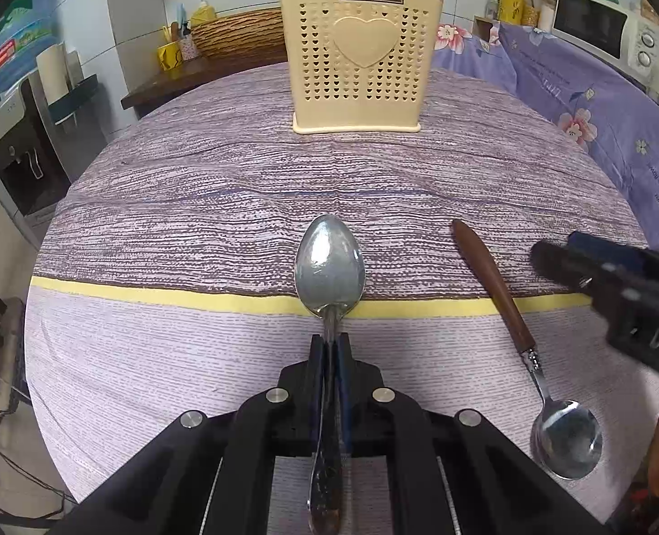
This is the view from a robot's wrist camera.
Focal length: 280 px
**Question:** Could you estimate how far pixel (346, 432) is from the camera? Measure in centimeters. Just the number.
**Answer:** 6.7

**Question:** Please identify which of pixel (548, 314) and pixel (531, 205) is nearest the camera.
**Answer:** pixel (548, 314)

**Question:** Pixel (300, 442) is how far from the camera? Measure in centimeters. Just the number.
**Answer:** 6.4

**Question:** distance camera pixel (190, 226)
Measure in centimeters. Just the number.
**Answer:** 17.7

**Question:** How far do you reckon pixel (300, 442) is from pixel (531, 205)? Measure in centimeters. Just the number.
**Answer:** 24.7

